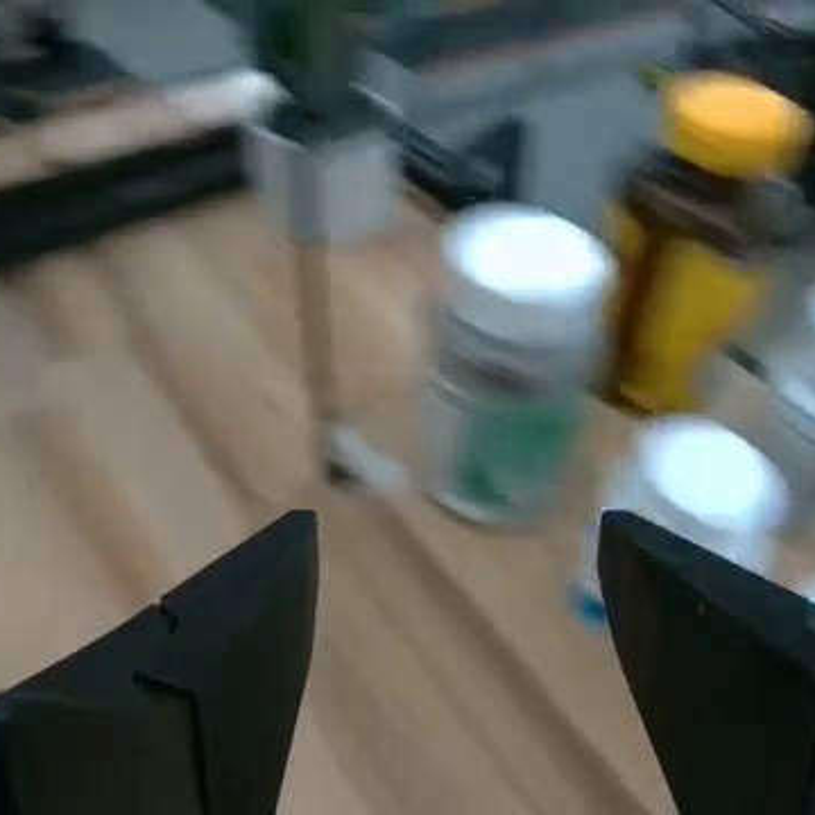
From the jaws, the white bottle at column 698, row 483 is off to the right as seen in the photo.
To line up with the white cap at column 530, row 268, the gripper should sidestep right.
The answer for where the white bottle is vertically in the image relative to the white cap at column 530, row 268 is down.
